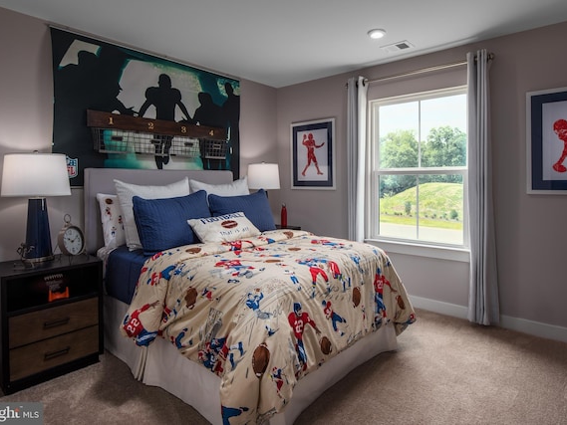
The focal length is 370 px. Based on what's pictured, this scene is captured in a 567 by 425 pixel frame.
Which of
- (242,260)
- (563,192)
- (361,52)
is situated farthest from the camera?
(361,52)

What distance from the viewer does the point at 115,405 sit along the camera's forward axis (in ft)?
6.73

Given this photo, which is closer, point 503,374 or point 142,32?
point 503,374

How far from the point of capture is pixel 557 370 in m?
2.34

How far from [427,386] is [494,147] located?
2004mm

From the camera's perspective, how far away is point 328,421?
189 centimetres

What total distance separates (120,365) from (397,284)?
1.98 metres

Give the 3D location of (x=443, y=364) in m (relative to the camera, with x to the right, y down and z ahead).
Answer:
(1.08, 1.02, 2.45)

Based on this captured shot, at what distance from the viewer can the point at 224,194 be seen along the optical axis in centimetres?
342

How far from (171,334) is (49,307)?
0.92 metres

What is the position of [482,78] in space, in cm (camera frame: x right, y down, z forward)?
(164, -110, 298)

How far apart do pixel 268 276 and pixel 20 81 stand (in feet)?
7.56

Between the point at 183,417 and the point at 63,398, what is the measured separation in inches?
30.0

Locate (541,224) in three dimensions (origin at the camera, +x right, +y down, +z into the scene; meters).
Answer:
(2.04, 0.09, 2.86)

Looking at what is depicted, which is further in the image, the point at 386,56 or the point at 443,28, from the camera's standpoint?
the point at 386,56

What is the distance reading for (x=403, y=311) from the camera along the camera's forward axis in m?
2.59

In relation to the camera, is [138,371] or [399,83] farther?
[399,83]

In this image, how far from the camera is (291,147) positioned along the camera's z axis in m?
4.51

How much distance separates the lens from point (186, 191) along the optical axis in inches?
127

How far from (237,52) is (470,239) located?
8.75 ft

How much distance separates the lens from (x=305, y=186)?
14.4 feet

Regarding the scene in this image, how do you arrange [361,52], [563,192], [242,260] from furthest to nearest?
[361,52] → [563,192] → [242,260]

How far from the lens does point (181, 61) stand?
361 cm
